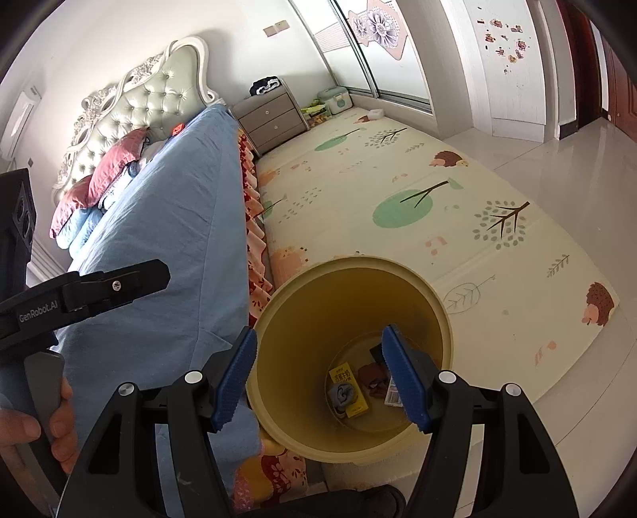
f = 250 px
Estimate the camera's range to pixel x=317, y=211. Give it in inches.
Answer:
36.1 inches
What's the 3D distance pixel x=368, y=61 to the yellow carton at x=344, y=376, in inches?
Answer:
60.3 inches
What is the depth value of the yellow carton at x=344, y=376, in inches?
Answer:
19.1 inches
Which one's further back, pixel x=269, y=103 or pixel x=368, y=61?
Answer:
pixel x=269, y=103
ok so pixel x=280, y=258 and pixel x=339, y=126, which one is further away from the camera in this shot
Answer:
pixel x=339, y=126
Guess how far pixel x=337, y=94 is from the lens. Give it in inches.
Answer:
59.1 inches
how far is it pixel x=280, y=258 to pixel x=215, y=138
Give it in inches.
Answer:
22.8 inches
